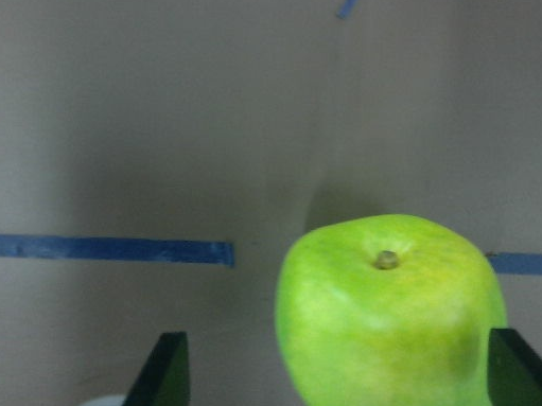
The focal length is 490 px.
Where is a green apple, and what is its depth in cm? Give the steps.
Position in the image: (389, 305)
Endpoints: (276, 315), (505, 315)
Span in the image = 505 − 276 = 229 px
Actual span ≈ 7.6 cm
Distance from the camera = focal length × actual span / span in the image = 490 × 7.6 / 229 = 16.3 cm
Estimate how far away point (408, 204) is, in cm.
21.3
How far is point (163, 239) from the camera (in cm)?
21.0
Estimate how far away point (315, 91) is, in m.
0.202
